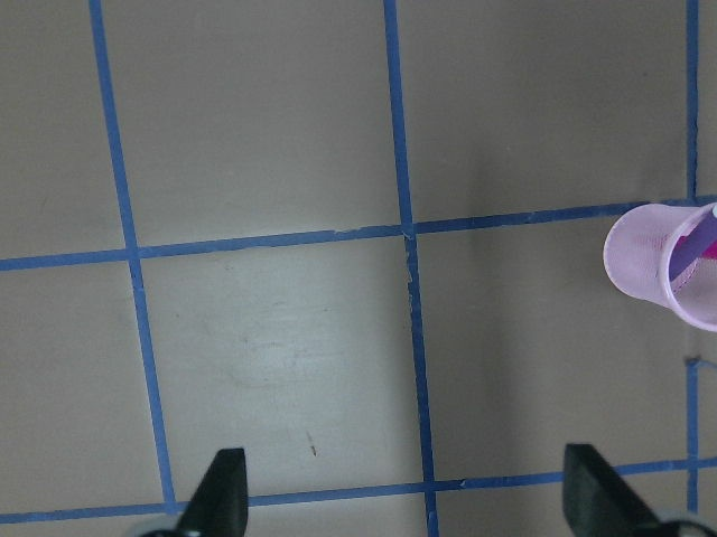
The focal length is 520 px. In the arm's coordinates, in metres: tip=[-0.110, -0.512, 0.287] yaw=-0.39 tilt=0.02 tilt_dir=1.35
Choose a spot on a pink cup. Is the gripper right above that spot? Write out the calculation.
Pink cup: at (641, 241)
Going straight down, the gripper lands at: (379, 304)
Gap right in the picture: about 0.195 m
Gap up in the picture: about 0.054 m
Picture right, in the arm's axes = (cos(yaw), sin(yaw)) = (cos(-0.39), sin(-0.39)) = (0.925, -0.380)
Picture up, in the arm's axes = (-sin(yaw), cos(yaw)) = (0.380, 0.925)
Move = gap right * picture right + gap up * picture up = 0.195 * (0.925, -0.380) + 0.054 * (0.380, 0.925) = (0.201, -0.024) m
New position = tip + move = (-0.110, -0.512) + (0.201, -0.024) = (0.091, -0.536) m
Length of the move = sqrt(0.201^2 + (-0.024)^2) = 0.202 m
Lined up (within 0.02 m)? 0.202 >= 0.02, so no
